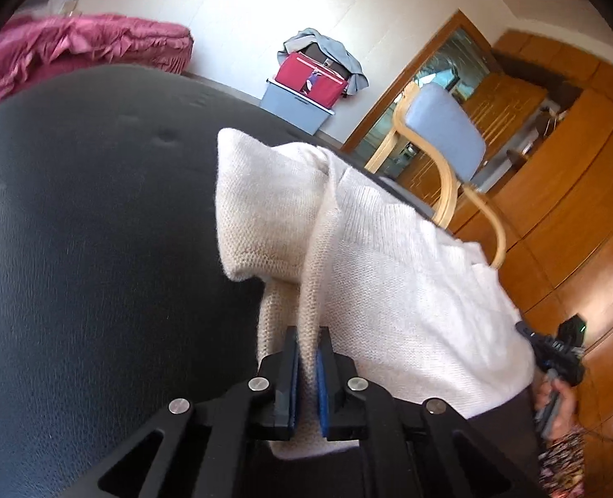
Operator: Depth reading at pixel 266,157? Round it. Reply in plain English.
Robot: Measured from the camera, pixel 266,157 is 7 inches away.
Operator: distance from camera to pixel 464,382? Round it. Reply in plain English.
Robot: Measured from the camera, pixel 464,382 is 6 inches away.
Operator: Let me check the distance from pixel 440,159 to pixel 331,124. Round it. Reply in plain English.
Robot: The segment joining pixel 440,159 and pixel 331,124 has a length of 81 inches.
